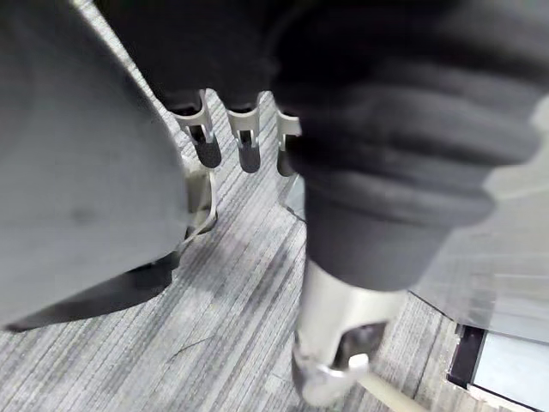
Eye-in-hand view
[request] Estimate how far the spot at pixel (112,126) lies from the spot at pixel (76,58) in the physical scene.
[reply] Roughly 2.3 cm.
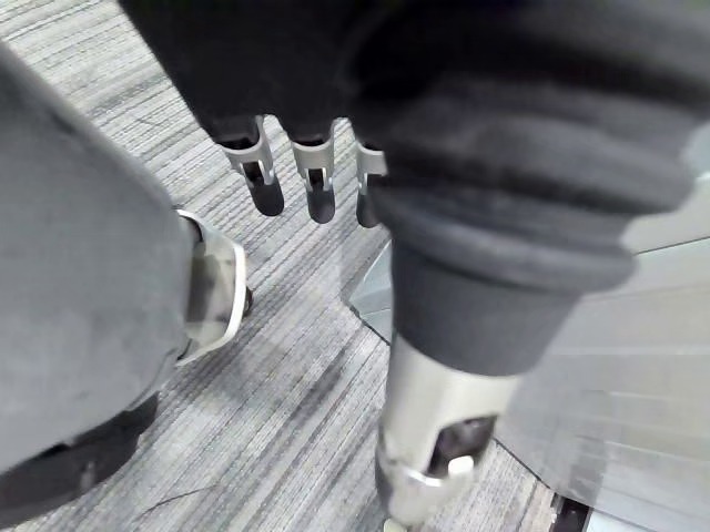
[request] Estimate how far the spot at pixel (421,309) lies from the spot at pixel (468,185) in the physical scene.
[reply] Roughly 2.6 cm.
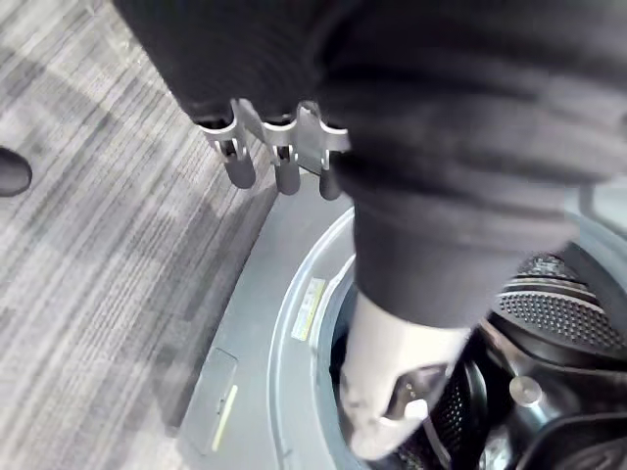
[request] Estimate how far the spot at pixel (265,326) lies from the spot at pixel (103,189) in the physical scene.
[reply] Roughly 32.7 cm.
